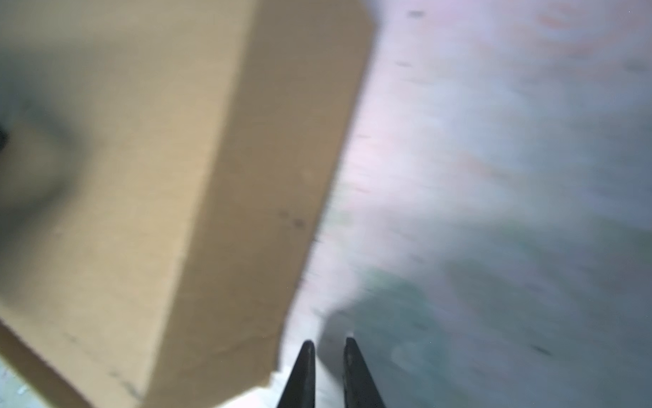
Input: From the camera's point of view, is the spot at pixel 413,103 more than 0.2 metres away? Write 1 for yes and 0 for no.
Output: 0
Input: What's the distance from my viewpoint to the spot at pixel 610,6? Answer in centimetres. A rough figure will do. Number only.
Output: 9
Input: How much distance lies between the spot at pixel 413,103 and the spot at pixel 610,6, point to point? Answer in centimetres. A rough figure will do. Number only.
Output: 7
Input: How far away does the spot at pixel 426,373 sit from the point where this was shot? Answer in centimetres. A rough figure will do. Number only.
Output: 9
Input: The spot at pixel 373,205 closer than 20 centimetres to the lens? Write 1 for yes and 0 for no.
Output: 1
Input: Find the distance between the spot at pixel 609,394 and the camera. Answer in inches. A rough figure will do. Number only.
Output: 3
